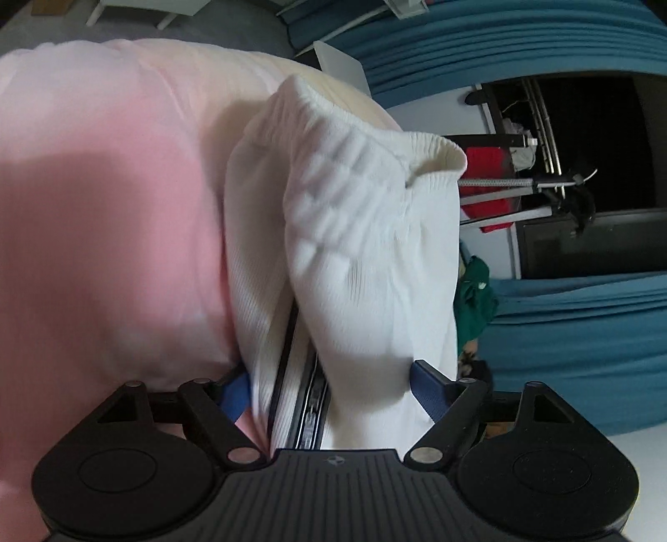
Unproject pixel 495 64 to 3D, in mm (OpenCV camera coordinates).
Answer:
(869, -1199, 1221)

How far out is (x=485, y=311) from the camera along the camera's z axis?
4.616 ft

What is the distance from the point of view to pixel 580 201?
33.22 inches

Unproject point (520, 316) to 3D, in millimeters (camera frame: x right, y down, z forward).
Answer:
(1062, 209, 1575)

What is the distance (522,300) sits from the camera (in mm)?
1523

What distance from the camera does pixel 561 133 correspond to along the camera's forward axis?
4.887 ft

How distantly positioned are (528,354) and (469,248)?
30.23 inches

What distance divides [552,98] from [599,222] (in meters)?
0.886

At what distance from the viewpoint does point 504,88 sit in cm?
163.7

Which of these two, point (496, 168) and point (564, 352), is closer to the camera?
point (496, 168)

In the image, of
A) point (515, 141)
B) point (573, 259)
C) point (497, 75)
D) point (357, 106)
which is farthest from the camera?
point (573, 259)

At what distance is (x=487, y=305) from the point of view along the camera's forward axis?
141.2cm

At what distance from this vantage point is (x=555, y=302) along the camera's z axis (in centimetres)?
142.1

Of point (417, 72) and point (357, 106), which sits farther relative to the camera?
point (417, 72)

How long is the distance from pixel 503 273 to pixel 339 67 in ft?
4.674

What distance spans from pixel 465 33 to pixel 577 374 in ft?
7.120

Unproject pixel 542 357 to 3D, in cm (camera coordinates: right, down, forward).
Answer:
(126.2, 47.5, 156.6)

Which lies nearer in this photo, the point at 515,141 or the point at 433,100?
the point at 515,141

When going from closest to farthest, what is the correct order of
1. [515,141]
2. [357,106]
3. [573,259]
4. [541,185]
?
[357,106] → [515,141] → [541,185] → [573,259]

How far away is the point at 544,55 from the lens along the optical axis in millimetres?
1075

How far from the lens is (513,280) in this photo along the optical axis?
5.139 feet

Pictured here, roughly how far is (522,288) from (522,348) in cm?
38.7

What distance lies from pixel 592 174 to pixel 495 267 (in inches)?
35.67
